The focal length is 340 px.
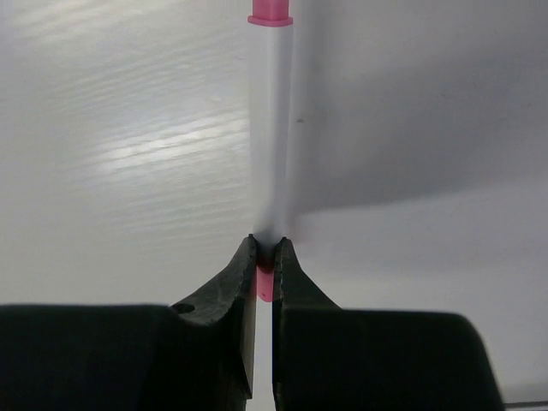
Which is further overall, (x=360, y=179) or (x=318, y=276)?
(x=318, y=276)

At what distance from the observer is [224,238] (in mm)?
167

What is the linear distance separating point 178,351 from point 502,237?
17.0cm

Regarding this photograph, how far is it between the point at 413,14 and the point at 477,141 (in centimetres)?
5.7

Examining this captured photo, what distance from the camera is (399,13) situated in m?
0.110

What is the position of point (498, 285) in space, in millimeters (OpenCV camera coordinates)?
(117, 44, 179)

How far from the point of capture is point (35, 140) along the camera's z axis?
0.462 ft

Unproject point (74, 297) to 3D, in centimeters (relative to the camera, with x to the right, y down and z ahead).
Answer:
(-12.2, 5.6, 19.7)

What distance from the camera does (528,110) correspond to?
12.6 cm

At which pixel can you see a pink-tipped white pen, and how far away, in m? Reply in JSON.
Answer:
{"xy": [272, 128], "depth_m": 0.106}

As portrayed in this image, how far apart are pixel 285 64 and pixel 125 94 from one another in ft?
0.226

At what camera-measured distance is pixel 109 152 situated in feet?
0.469

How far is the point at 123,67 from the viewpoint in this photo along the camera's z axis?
0.123m

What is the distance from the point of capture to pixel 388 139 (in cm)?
13.5

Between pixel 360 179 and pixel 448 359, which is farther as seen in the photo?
pixel 360 179

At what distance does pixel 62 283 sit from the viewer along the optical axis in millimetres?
191

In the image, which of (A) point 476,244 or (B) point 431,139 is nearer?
(B) point 431,139

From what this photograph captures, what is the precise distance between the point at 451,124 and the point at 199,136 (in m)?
0.100
